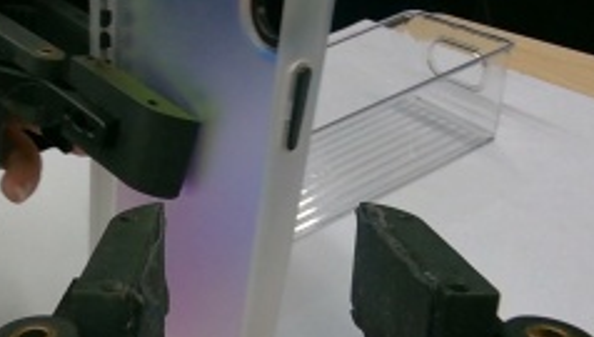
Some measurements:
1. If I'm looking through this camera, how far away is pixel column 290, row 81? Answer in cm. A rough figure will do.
Depth: 10cm.
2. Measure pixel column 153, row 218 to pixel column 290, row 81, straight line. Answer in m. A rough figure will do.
My estimate is 0.03m.
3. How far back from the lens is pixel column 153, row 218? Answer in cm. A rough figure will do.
I'd say 9cm.
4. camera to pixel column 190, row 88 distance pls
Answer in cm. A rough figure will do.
I'd say 13cm.
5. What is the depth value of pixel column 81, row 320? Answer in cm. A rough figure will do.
The depth is 7cm.
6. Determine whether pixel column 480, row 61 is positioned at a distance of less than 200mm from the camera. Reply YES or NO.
NO
